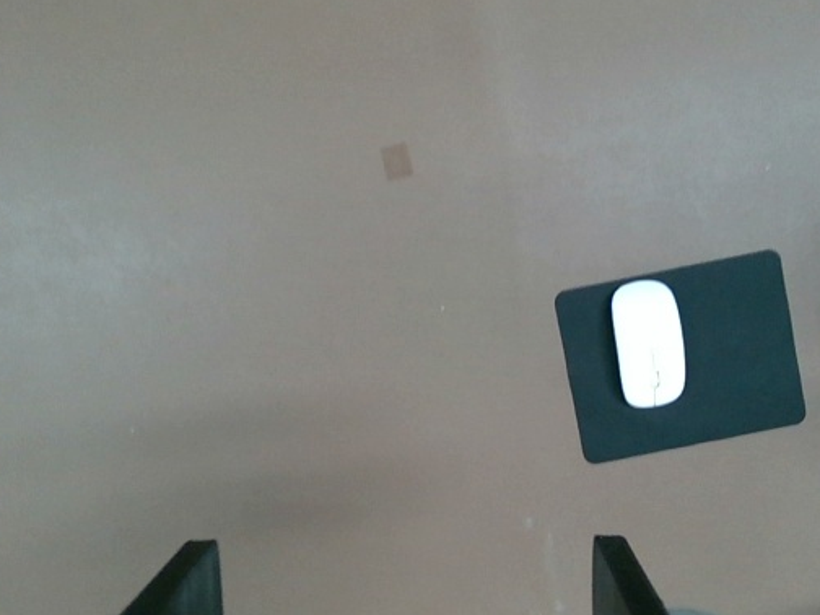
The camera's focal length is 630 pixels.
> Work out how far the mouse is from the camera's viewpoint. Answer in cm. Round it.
56 centimeters
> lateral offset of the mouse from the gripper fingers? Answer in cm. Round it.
right by 18 centimeters
